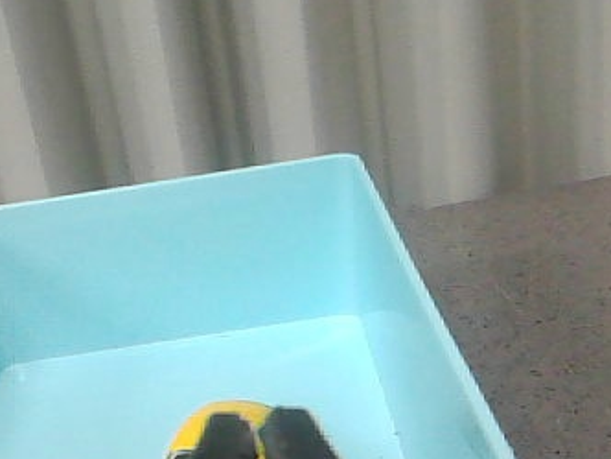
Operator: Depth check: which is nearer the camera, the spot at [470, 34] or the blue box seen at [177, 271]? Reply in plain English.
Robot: Going with the blue box seen at [177, 271].
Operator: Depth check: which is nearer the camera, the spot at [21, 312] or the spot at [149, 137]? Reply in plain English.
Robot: Going with the spot at [21, 312].
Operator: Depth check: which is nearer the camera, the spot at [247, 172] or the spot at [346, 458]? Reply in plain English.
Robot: Going with the spot at [346, 458].
